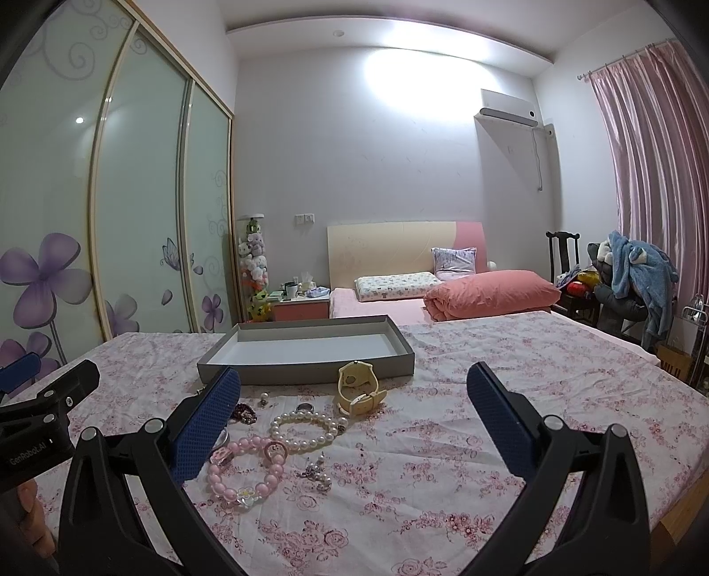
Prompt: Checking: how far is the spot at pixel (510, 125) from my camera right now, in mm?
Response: 2264 mm

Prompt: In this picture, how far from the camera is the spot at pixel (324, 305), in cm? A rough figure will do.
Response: 210 cm

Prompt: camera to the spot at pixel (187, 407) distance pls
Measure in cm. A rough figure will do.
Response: 7 cm

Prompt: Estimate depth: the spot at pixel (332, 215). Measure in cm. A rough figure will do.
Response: 234 cm

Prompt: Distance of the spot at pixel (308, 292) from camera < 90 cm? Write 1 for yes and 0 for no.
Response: 0

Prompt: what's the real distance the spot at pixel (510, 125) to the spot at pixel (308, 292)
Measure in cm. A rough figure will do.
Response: 278 cm

